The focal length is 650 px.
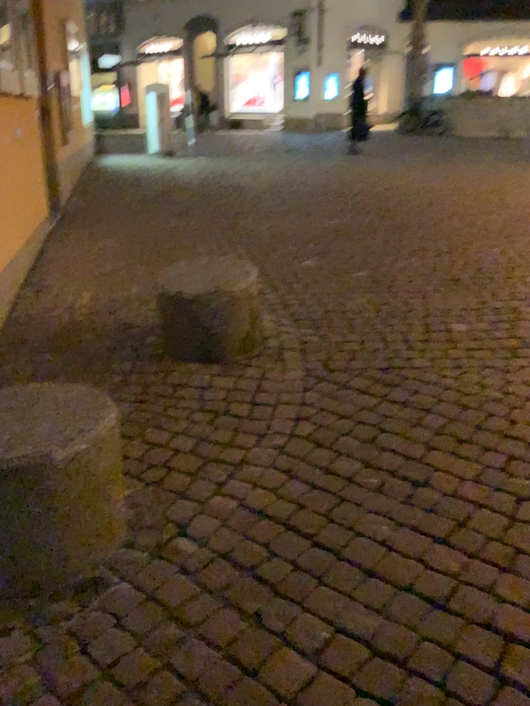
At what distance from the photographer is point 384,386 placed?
2783mm

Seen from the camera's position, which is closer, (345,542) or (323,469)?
(345,542)

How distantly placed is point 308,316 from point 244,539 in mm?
1842

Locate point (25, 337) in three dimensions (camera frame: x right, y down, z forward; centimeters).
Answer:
(-119, -8, 323)

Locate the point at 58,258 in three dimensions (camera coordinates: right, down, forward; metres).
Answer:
(-1.43, -0.66, 4.50)

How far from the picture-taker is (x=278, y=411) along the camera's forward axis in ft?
8.67

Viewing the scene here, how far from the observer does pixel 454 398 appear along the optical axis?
2646 mm

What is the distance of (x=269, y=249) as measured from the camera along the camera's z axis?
4899mm

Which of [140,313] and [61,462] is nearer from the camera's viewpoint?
[61,462]

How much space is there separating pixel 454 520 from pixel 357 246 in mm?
3239

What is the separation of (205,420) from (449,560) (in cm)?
113

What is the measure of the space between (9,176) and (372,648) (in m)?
3.17

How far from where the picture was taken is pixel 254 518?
80.3 inches

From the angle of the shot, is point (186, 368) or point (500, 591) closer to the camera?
point (500, 591)

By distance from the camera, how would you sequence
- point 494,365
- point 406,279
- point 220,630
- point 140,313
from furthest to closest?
1. point 406,279
2. point 140,313
3. point 494,365
4. point 220,630

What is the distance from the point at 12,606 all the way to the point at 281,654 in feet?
2.39

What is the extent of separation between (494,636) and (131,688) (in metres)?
0.85

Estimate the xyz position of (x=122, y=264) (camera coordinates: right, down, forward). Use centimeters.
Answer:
(-98, -61, 445)

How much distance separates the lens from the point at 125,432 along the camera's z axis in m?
2.49

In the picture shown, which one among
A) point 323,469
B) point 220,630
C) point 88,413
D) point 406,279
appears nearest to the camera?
point 220,630

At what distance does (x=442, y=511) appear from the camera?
199 cm

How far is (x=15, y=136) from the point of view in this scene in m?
3.78

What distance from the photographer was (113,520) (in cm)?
189
